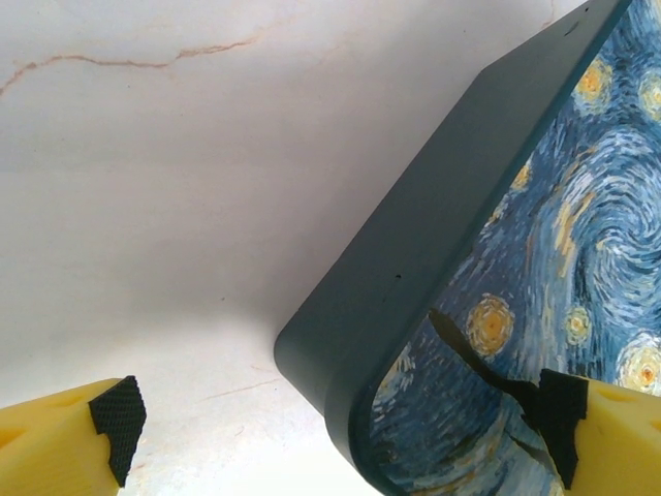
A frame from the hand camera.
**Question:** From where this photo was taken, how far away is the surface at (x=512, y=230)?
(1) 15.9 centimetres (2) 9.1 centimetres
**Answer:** (2)

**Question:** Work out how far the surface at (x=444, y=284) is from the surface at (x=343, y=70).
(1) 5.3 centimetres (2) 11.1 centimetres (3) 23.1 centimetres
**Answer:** (2)

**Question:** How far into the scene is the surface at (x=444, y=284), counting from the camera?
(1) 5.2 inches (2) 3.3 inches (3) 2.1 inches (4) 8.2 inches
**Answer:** (2)

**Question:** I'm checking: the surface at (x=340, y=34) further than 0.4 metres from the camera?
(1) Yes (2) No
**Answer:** (2)

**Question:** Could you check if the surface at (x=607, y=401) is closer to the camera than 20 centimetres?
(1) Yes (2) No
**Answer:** (1)

